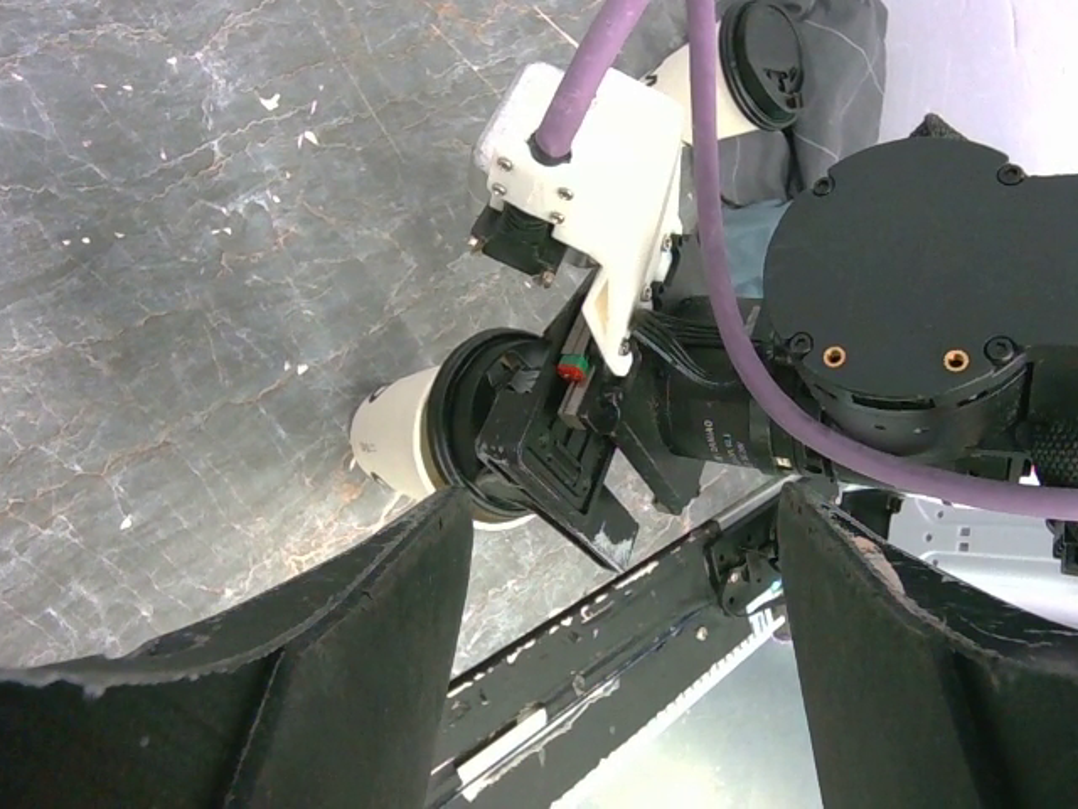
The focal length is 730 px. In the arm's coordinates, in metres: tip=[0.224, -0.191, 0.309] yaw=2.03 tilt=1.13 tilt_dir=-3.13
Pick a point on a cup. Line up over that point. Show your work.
Cup: at (401, 442)
Where the gripper would land: (233, 478)
Error right in the picture: about 0.053 m
Error up in the picture: about 0.016 m
Picture right, in the arm's axes = (cos(yaw), sin(yaw)) = (cos(2.03), sin(2.03)) = (-0.443, 0.896)
Picture up, in the arm's axes = (-sin(yaw), cos(yaw)) = (-0.896, -0.443)
Move = error right * picture right + error up * picture up = 0.053 * (-0.443, 0.896) + 0.016 * (-0.896, -0.443) = (-0.038, 0.040) m
New position = tip + move = (0.224, -0.191) + (-0.038, 0.040) = (0.186, -0.151) m
Length of the move = sqrt((-0.038)^2 + 0.040^2) = 0.055 m
Lined up before moving (within 0.02 m)? 0.055 >= 0.02, so no
